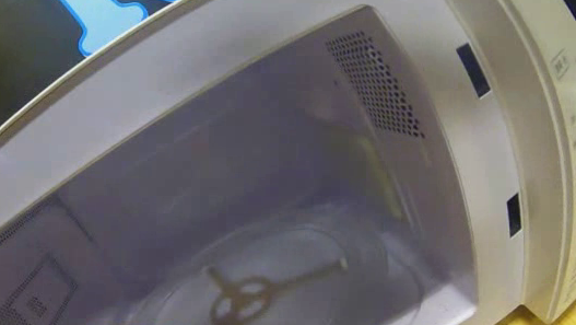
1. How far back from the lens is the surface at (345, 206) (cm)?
It's about 33.9 cm away.
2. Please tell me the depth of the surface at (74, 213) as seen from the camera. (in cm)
Looks like 33.5 cm.
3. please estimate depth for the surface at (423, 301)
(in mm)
Depth: 194 mm.
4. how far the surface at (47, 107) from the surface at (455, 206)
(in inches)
Just about 6.9 in.
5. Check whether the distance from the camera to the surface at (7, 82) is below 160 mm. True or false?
False
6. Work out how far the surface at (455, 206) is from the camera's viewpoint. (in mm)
That's 161 mm.
